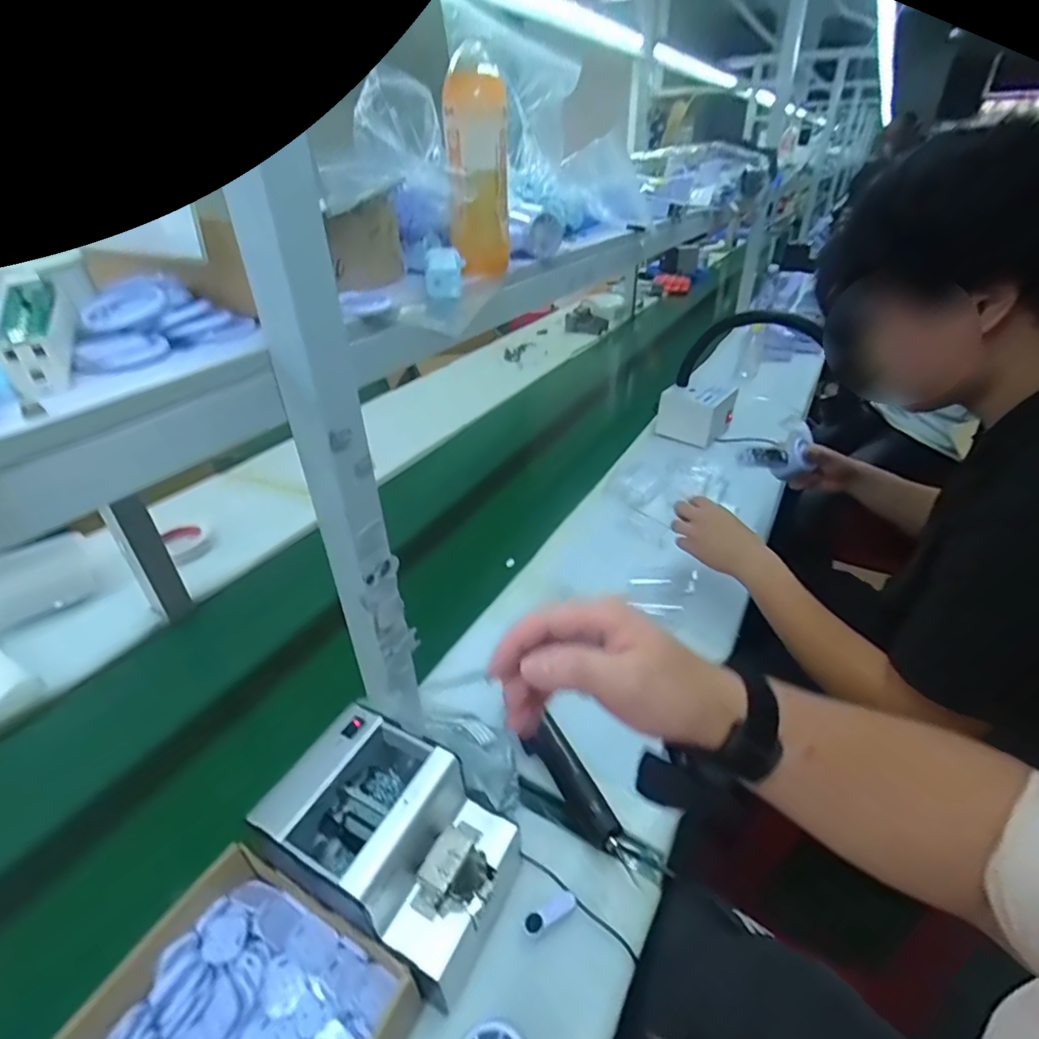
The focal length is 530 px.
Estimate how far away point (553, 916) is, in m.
0.466
